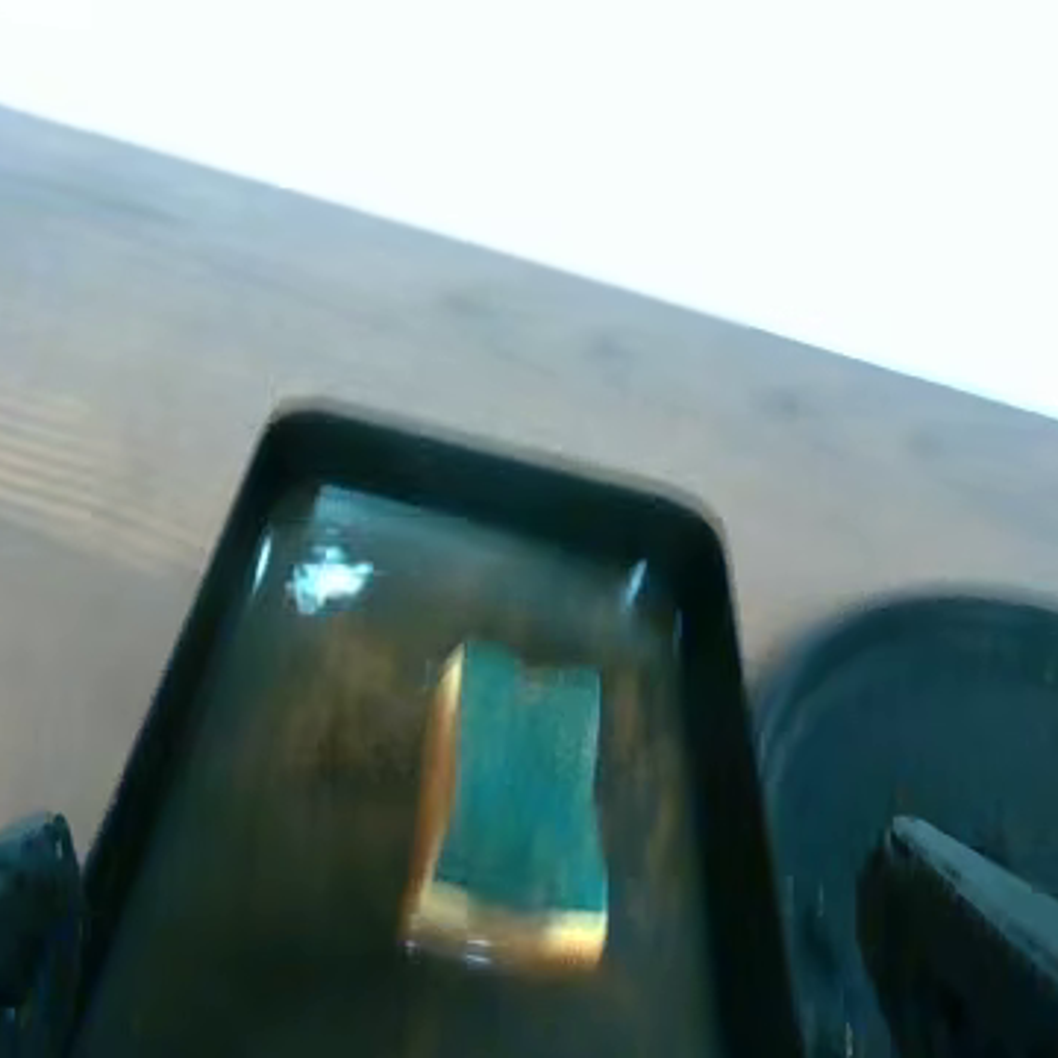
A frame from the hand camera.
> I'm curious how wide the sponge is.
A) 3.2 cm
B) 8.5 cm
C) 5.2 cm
C) 5.2 cm
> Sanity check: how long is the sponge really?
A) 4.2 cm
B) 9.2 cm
B) 9.2 cm
